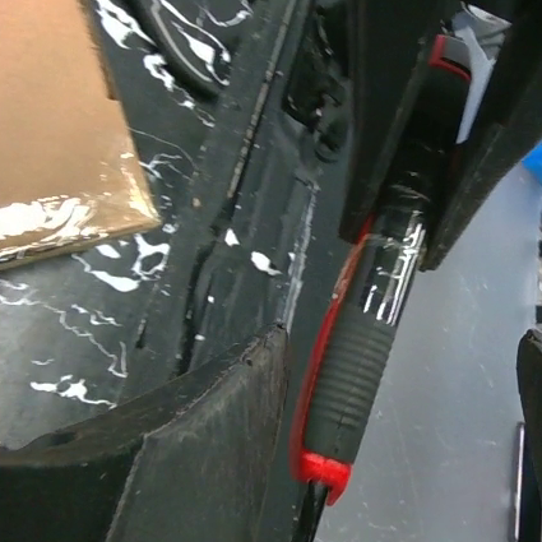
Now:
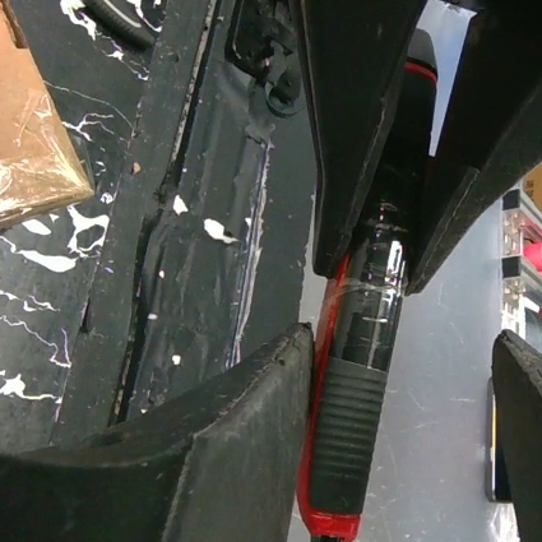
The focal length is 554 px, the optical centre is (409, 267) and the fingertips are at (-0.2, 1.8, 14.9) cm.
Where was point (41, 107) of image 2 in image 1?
[124, 149]
